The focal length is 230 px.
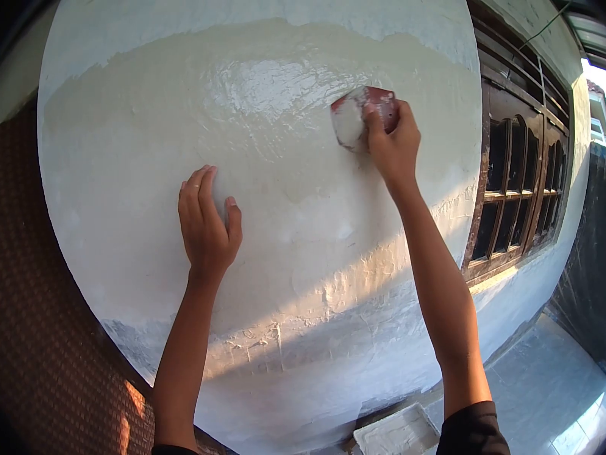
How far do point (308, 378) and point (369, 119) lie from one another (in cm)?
62.7

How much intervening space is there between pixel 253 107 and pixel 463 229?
50.8 centimetres

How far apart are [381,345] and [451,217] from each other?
37.8cm

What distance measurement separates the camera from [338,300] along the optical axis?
443 millimetres

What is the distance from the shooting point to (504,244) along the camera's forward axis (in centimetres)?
60.2

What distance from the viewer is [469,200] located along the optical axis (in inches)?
16.89

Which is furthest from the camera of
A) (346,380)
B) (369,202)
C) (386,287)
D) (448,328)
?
(346,380)

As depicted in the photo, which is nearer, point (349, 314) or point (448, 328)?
point (448, 328)

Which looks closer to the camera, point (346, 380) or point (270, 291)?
point (270, 291)

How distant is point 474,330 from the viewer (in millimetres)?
230

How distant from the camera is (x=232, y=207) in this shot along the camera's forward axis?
0.315m

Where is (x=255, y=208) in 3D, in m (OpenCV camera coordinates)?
(-0.071, -0.028, 0.340)

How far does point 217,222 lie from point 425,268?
277mm

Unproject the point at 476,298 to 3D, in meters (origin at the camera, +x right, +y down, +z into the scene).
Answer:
(0.573, 0.235, 0.588)

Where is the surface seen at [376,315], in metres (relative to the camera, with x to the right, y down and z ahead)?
(0.167, 0.200, 0.488)

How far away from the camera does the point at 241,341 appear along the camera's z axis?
0.438 metres

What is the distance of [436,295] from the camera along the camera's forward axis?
25.5cm

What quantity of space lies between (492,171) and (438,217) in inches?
11.44

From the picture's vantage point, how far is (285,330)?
1.472 feet

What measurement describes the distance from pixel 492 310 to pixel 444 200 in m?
0.742

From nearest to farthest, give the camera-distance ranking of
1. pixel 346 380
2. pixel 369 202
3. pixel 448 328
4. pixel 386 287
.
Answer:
1. pixel 448 328
2. pixel 369 202
3. pixel 386 287
4. pixel 346 380

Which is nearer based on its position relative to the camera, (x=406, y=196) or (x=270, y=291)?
(x=406, y=196)

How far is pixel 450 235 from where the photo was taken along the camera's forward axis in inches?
17.74
